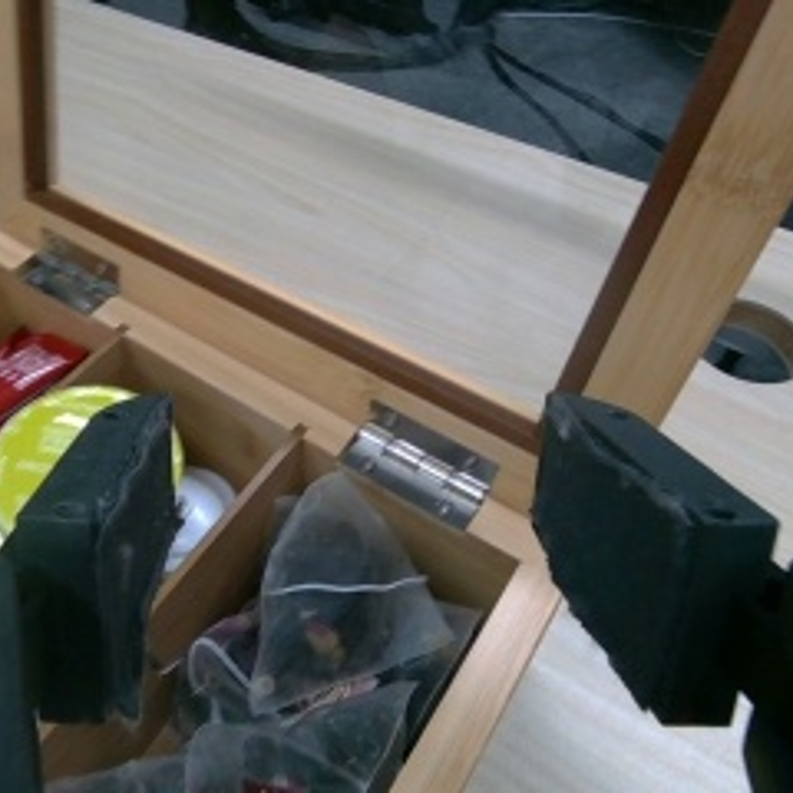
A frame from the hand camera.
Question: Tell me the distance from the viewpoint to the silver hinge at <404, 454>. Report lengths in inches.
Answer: About 7.7 inches from the camera.

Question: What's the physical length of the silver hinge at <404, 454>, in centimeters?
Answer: Around 3.8 centimeters long.

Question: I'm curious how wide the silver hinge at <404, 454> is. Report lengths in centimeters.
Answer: That'd be about 1.9 centimeters.

